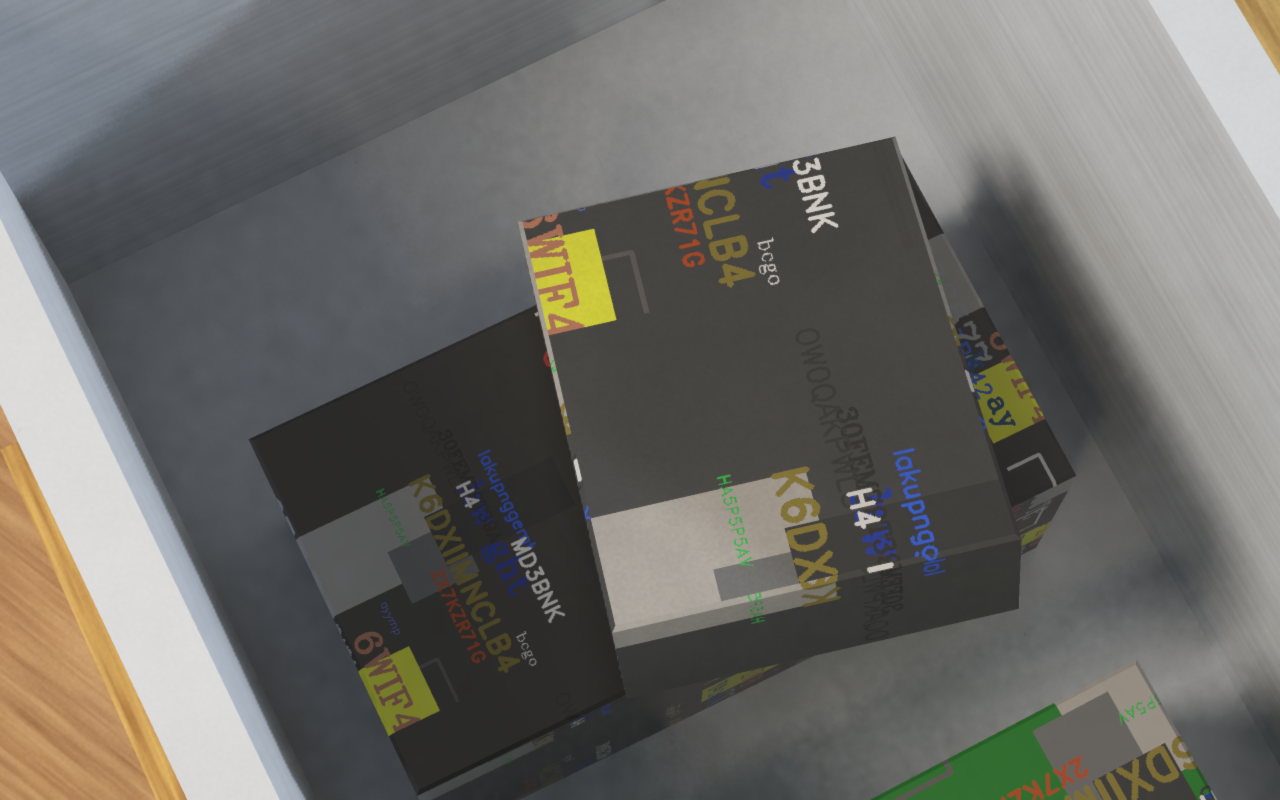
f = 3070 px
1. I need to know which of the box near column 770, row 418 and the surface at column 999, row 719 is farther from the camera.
the surface at column 999, row 719
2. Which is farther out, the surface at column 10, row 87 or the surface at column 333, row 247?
the surface at column 333, row 247
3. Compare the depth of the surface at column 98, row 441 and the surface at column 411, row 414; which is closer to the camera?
the surface at column 98, row 441
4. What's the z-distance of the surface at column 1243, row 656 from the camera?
about 23.9 inches
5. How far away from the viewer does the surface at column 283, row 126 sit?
about 24.6 inches
